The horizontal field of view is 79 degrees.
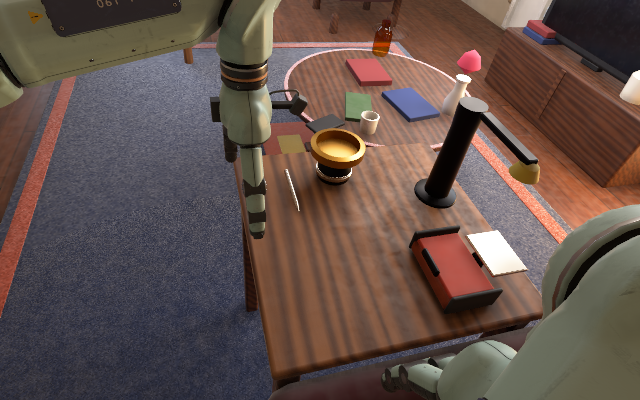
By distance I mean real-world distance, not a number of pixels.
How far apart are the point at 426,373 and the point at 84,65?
1.380 ft

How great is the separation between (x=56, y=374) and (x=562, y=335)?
1.705m

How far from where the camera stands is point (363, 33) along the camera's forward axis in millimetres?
3996

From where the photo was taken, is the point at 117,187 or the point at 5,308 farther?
the point at 117,187

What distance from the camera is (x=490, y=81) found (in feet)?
11.229

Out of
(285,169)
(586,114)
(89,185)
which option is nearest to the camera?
(285,169)

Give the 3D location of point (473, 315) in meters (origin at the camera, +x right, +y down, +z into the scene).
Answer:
(0.331, 0.249, 0.844)

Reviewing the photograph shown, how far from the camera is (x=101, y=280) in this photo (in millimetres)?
1668

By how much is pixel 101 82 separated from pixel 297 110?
2776 mm

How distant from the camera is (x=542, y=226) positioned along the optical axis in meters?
2.208

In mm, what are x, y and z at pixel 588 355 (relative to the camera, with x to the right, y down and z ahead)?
(91, 53, 132)

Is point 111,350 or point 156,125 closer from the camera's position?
point 111,350

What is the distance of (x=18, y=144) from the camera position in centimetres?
224.8

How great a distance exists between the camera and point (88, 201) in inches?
77.67

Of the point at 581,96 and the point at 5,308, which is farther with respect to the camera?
the point at 581,96

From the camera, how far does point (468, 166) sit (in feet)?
8.319

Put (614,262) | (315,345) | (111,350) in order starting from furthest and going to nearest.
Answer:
1. (111,350)
2. (315,345)
3. (614,262)

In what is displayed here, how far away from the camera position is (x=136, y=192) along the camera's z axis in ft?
6.734

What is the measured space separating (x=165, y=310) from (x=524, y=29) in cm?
323.1

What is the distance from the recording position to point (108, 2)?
36.1cm

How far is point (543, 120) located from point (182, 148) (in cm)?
258.1

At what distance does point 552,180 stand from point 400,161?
6.111ft

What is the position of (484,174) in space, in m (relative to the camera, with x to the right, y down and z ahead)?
(1.047, -0.162, 2.494)
